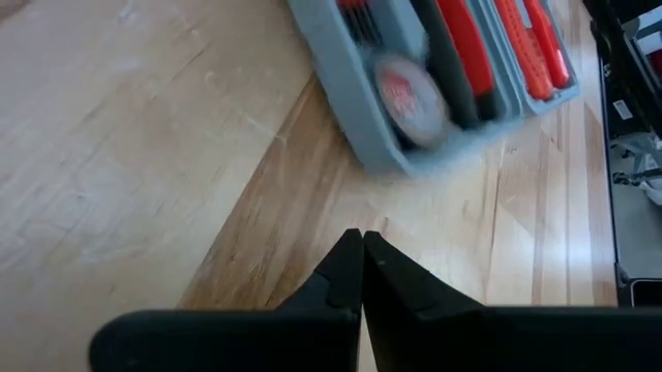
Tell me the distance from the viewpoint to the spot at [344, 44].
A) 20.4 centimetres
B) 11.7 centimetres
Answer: B)
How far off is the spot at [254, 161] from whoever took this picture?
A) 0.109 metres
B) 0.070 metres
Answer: A)
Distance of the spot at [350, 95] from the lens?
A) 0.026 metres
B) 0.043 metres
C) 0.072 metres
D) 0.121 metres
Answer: D)
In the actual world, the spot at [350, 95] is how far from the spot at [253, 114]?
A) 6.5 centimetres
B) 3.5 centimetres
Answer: B)
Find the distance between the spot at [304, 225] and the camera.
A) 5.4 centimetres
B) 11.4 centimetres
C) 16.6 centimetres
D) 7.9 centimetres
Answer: B)
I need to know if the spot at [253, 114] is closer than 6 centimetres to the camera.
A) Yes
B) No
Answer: B)
